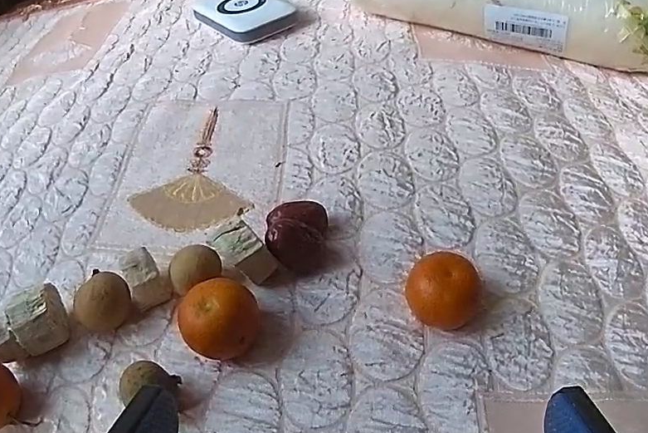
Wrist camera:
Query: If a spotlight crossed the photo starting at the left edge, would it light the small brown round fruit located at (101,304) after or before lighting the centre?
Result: Before.
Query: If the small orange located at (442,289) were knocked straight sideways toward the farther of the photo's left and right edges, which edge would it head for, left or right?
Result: Left.
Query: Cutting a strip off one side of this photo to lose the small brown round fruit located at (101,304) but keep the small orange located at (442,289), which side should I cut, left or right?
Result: Left.
